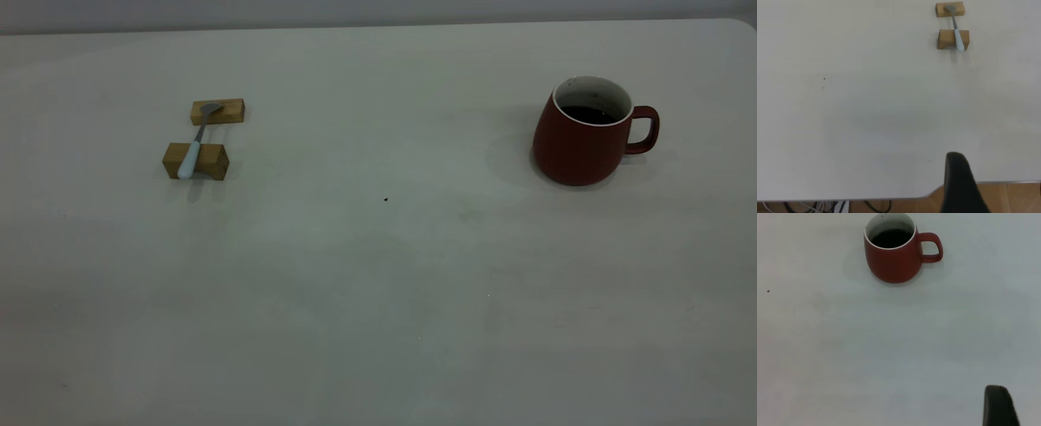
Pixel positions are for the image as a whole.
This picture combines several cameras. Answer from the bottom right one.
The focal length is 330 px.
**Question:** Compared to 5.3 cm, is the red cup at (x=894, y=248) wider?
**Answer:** Yes.

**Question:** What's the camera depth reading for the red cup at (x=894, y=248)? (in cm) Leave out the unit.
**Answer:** 49.0

